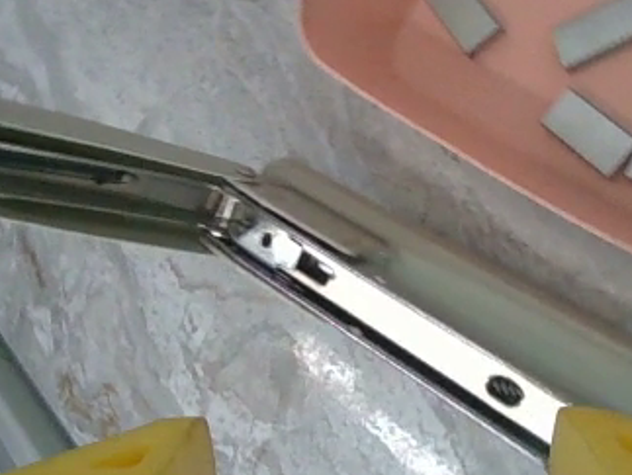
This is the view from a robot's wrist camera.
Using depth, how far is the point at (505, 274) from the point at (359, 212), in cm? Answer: 4.3cm
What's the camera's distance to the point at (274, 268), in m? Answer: 0.200m
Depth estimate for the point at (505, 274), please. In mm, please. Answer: 199mm
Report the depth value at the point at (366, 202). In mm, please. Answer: 217mm
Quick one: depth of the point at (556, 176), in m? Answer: 0.196m
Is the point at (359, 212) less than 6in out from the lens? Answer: No
